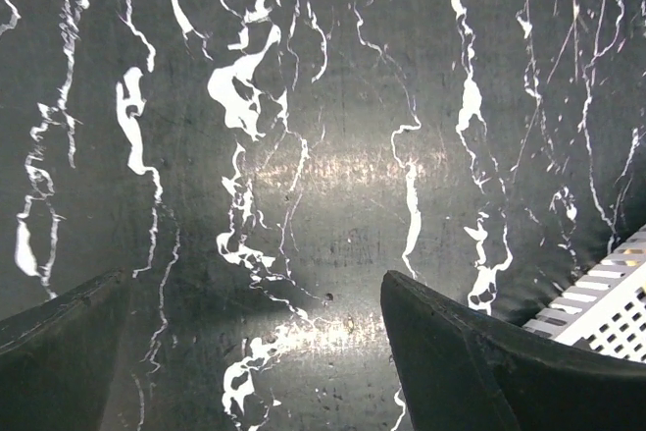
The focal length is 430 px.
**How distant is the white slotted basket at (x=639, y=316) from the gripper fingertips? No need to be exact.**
The white slotted basket at (x=639, y=316) is 0.23 m away.

